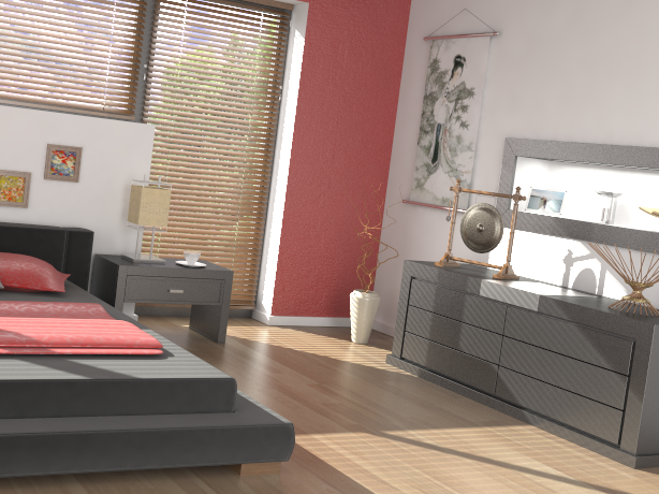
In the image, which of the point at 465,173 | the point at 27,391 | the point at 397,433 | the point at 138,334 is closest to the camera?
the point at 27,391

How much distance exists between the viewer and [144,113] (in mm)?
5769

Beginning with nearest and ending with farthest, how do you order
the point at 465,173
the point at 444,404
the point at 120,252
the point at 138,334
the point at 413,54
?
the point at 138,334, the point at 444,404, the point at 120,252, the point at 465,173, the point at 413,54

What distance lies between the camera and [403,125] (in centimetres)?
650

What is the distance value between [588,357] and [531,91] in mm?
1791

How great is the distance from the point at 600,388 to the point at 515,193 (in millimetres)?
1257

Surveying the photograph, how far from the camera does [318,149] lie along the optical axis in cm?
627

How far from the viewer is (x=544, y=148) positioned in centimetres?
539

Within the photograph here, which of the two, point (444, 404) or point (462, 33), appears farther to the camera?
point (462, 33)

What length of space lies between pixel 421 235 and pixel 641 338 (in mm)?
2290

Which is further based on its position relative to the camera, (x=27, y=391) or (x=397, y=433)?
(x=397, y=433)

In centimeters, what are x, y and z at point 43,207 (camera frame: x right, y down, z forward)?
(-160, -22, 522)

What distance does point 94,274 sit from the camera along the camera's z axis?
17.6 feet

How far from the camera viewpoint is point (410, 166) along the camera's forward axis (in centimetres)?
641

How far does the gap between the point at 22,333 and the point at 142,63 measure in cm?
275

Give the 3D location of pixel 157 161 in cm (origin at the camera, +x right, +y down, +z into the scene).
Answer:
(-107, -53, 585)

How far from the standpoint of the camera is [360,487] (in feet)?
11.1

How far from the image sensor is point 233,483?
3.23 metres

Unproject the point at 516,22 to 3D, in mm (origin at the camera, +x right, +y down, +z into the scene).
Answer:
(1092, -1318, 5652)

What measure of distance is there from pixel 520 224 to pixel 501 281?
2.16ft

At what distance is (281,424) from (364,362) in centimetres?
217

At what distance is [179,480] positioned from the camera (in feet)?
10.4

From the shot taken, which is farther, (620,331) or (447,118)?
(447,118)
